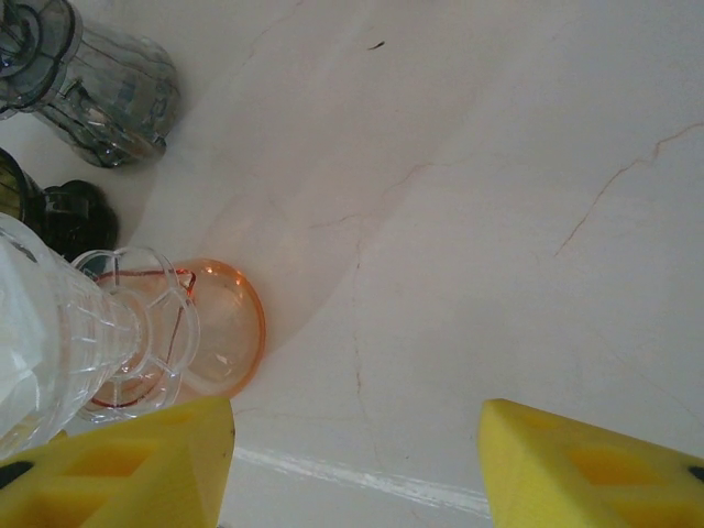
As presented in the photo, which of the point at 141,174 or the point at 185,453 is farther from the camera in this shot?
the point at 141,174

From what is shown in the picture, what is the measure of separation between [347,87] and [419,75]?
52 mm

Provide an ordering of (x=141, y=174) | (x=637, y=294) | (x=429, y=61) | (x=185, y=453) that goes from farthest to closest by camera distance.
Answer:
1. (x=141, y=174)
2. (x=429, y=61)
3. (x=637, y=294)
4. (x=185, y=453)

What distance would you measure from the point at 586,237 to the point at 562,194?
0.029 meters

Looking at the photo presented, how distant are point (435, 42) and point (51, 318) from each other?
277 mm

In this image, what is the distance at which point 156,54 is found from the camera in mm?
326

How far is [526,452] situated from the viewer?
7.0cm

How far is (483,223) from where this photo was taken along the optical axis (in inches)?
10.70

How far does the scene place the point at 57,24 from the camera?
10.08 inches

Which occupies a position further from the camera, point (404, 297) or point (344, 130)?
point (344, 130)

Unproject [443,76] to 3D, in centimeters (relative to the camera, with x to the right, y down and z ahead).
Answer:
(6.3, -12.6, 29.0)

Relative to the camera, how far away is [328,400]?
287mm

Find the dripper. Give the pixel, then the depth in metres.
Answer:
(66, 330), 0.149 metres

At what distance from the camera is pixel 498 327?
26.2 cm

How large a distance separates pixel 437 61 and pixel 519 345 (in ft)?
0.639

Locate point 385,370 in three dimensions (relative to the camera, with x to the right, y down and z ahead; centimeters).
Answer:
(2.3, 6.8, 27.9)

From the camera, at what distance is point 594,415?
0.242 metres

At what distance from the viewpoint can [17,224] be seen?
6.18 inches
